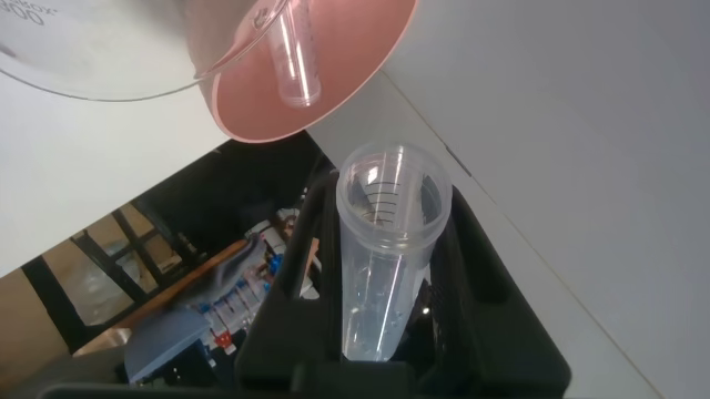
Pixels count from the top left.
The camera is separated from the pink bowl seen at [332, 105] by 0.29 metres.
The spot at pixel [688, 188] lies at roughly 0.23 metres from the camera.
The distance between the lens and the spot at pixel [409, 17] is 0.24 metres.
The camera is separated from the spot at pixel [620, 300] by 0.34 metres.
The spot at pixel [445, 151] has a depth from the camera of 0.42 metres.
The spot at pixel [557, 89] is at a depth of 0.26 metres.
The distance from the camera to the spot at pixel [49, 182] is 0.26 metres.
